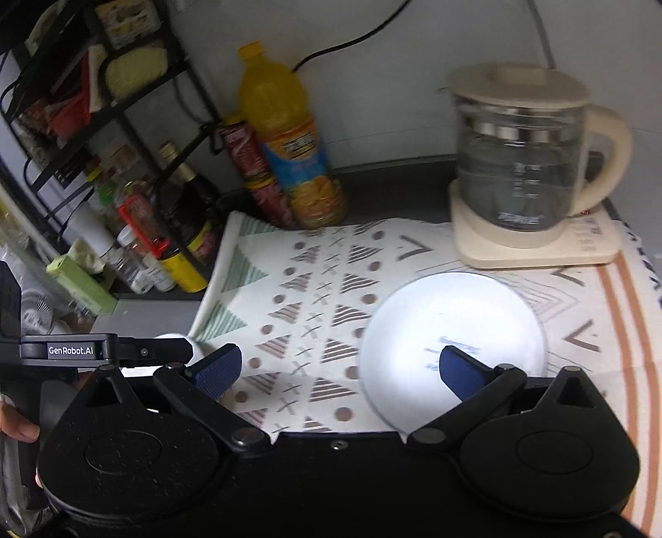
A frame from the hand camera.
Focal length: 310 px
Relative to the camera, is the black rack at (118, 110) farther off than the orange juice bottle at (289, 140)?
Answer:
no
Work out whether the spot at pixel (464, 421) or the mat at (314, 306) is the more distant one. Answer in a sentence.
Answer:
When the spot at pixel (464, 421) and the mat at (314, 306) are compared by camera distance, the farther is the mat at (314, 306).
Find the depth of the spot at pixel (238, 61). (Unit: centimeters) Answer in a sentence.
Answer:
From the viewpoint of this photo, the spot at pixel (238, 61) is 34.2 centimetres away.
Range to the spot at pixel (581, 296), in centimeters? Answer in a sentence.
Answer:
Seen from the camera, the spot at pixel (581, 296) lies at a depth of 26.1 centimetres.
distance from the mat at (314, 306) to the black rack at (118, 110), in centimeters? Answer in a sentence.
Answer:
The straight-line distance between the mat at (314, 306) and the black rack at (118, 110) is 33.1 centimetres.
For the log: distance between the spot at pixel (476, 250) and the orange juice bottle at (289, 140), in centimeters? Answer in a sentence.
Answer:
The orange juice bottle at (289, 140) lies at a distance from the spot at pixel (476, 250) of about 25.5 centimetres.
